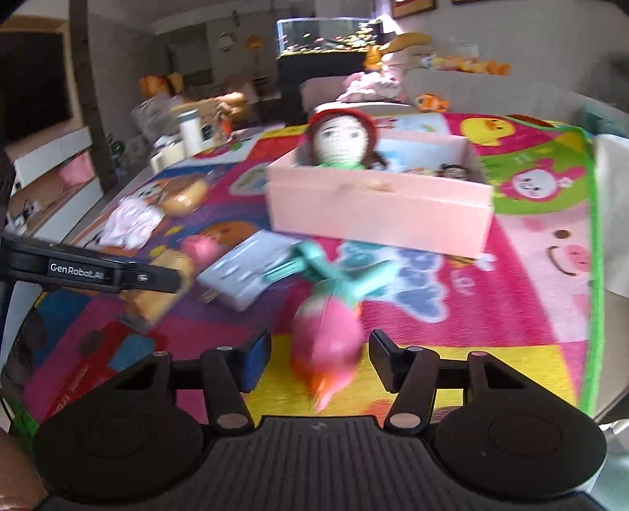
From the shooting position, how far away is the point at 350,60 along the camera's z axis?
1.983 m

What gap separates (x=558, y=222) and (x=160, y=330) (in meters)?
0.409

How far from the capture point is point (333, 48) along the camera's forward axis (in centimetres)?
205.8

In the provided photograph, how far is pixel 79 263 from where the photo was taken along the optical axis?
114mm

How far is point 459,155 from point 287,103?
2250 millimetres

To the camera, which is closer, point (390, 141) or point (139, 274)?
point (139, 274)

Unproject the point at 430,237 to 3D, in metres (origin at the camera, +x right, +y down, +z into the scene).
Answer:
(0.093, -0.024, 0.232)

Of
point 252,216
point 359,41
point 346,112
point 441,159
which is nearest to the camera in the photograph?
point 346,112

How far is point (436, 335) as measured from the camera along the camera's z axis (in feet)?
0.565

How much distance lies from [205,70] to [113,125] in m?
2.503

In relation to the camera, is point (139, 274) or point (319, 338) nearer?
point (319, 338)

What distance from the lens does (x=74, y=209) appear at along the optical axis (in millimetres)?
1723

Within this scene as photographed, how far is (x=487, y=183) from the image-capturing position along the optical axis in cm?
20.1

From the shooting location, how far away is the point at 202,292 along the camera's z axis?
224 mm

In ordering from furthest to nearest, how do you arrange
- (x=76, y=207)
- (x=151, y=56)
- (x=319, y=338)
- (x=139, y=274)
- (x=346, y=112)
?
(x=151, y=56) → (x=76, y=207) → (x=346, y=112) → (x=139, y=274) → (x=319, y=338)

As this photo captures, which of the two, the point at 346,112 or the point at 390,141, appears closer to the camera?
the point at 346,112

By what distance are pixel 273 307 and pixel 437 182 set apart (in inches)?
6.06

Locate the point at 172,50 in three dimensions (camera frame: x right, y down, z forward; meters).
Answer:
(-2.627, -3.846, 3.705)

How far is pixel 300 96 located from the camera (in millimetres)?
2126

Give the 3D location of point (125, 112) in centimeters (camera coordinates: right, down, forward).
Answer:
(-251.6, -198.1, 279.7)

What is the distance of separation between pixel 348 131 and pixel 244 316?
19.9 centimetres

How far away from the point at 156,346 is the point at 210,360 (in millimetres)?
129

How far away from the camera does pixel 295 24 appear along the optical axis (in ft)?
6.176
